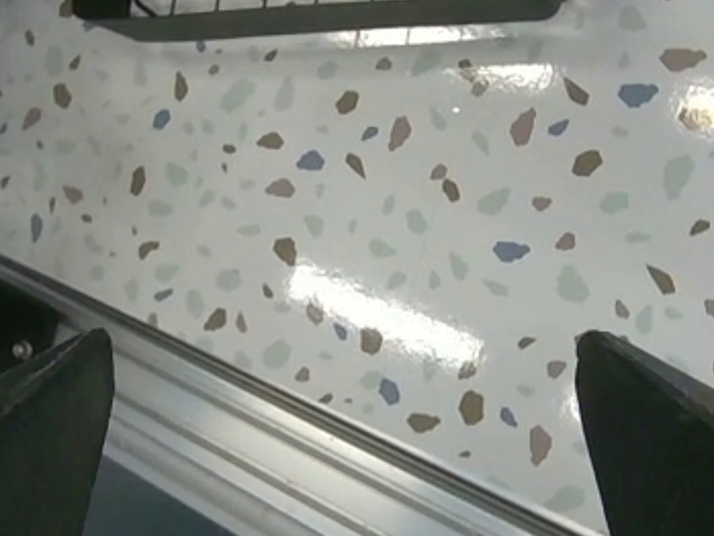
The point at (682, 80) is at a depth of 396 mm.
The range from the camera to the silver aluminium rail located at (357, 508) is 473 mm.
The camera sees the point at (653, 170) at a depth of 402 mm.
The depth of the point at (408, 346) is 461 mm.
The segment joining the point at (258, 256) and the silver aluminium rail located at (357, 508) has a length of 163 mm.
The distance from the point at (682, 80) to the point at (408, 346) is 201 mm.
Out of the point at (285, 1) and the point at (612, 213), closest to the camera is the point at (612, 213).
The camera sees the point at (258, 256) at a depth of 506 mm.
